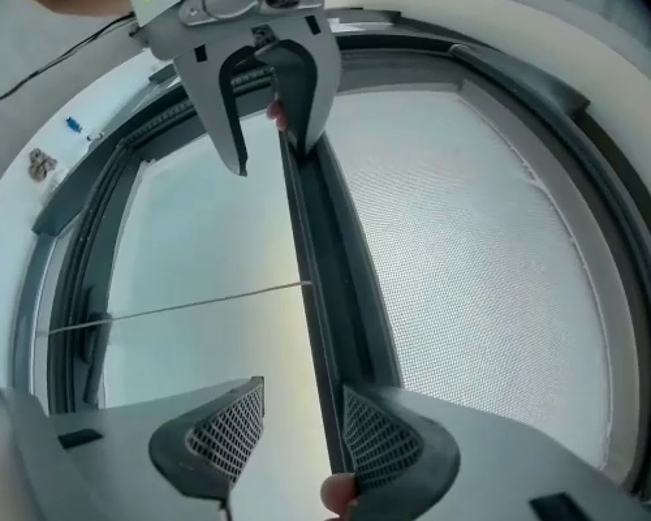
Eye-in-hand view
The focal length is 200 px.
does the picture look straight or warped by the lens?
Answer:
it's warped, with straight edges bending into curves like a fisheye shot.
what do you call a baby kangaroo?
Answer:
a joey
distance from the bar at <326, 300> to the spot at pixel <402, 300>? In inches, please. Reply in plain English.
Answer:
About 3.9 inches apart.
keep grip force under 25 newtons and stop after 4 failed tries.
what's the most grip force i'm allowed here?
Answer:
under 25 newtons
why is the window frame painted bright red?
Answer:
it isn't red, the frame is a dark grey or black colour.
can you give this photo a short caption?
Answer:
gripper jaws in front of a dark-framed window
